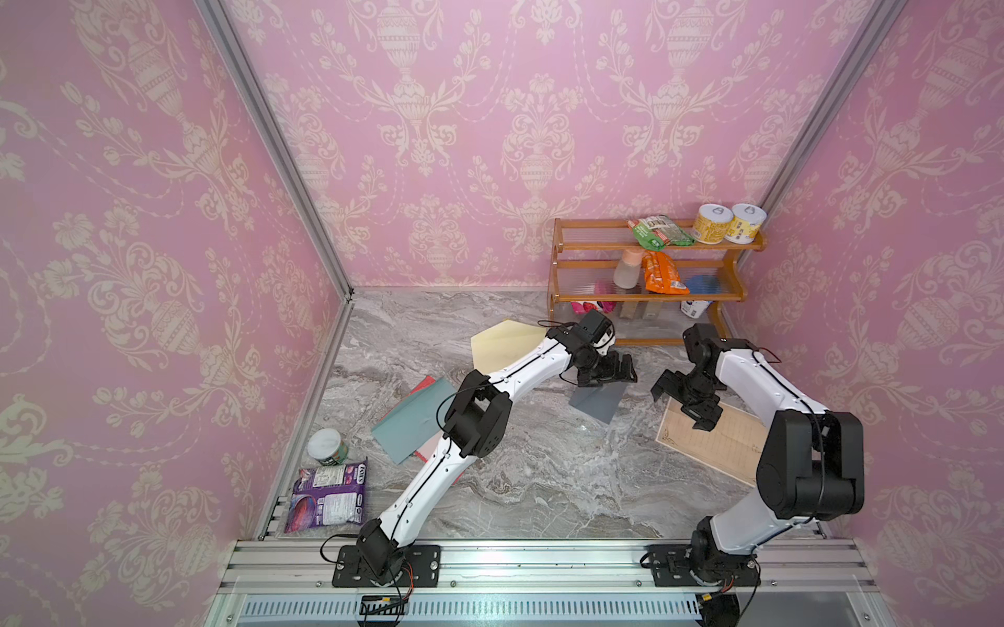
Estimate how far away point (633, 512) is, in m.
0.818
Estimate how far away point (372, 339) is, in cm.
111.0
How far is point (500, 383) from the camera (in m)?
0.652
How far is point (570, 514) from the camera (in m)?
0.817
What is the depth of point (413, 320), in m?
1.152
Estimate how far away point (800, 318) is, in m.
0.927
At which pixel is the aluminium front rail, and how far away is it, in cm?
(844, 592), 72.7 cm
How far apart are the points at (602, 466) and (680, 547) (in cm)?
20.8
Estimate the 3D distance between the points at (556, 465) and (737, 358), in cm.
45.4
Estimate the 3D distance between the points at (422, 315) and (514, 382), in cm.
59.2
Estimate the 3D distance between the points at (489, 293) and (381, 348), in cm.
36.1
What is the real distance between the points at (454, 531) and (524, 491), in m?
0.165
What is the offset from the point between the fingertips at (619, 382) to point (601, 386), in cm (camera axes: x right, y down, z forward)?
-4.0, 1.4, 2.2
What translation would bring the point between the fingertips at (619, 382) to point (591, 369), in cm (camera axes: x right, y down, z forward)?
-8.9, -4.4, -9.6
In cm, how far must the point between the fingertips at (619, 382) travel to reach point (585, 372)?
13.9
